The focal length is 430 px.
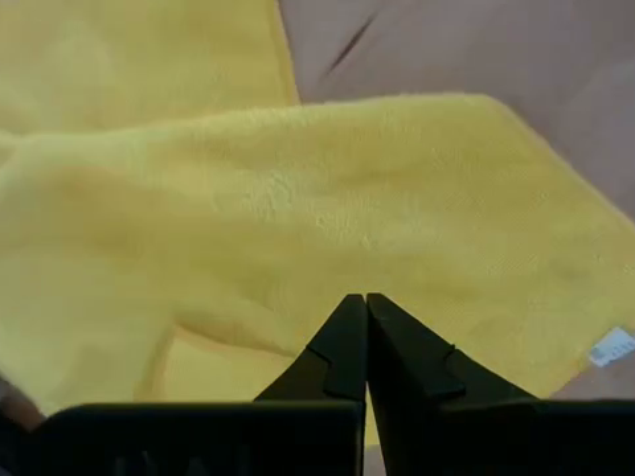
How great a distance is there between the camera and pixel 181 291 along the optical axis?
22.1 cm

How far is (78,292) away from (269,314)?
0.340 feet

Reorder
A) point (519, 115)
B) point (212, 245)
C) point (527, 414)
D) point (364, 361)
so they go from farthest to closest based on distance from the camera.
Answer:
point (212, 245) → point (519, 115) → point (364, 361) → point (527, 414)

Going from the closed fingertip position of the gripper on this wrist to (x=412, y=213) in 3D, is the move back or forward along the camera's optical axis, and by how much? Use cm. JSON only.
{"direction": "forward", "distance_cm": 8.8}

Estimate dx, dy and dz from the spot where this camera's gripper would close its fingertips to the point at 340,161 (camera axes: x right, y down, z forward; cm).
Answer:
(0.0, -5.4, 8.4)

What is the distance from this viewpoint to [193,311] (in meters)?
0.223

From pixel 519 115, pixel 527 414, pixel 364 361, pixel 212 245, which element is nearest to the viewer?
pixel 527 414

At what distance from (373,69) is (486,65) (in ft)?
0.156

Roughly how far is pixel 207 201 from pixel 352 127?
0.249 feet

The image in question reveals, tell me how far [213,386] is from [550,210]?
0.616 ft

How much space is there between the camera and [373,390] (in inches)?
3.45

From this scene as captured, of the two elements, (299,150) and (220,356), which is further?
(220,356)

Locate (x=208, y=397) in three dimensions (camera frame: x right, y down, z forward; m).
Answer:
(-0.058, 0.085, 0.227)

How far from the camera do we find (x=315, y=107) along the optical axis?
0.189 metres

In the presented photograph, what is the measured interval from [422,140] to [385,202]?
3.2 cm

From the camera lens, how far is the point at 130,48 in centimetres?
19.0

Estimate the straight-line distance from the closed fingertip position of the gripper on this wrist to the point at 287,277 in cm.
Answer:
10.5

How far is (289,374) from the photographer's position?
65 millimetres

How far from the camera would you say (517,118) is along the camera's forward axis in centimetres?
18.4

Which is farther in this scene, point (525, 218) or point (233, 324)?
point (233, 324)

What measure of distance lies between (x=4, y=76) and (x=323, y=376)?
222 mm

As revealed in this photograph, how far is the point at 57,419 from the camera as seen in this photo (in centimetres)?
3.5

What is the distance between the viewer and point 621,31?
0.566 feet

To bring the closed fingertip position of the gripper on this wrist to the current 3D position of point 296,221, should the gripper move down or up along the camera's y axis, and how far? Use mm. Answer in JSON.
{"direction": "up", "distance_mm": 28}

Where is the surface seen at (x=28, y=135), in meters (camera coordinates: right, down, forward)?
(-0.140, -0.050, 0.206)

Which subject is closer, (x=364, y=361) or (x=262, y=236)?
(x=364, y=361)

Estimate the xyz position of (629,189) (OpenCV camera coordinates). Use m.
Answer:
(0.139, -0.022, 0.189)
